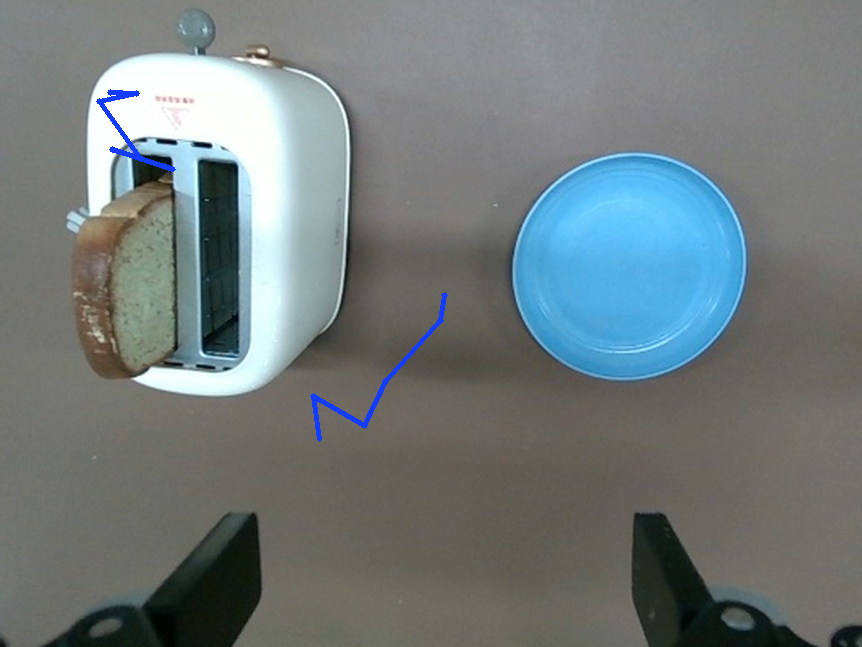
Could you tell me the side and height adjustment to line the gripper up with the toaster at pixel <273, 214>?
Left 12.6 centimeters and up 8.7 centimeters.
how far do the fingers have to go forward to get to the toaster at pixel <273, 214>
About 24.1 centimeters.
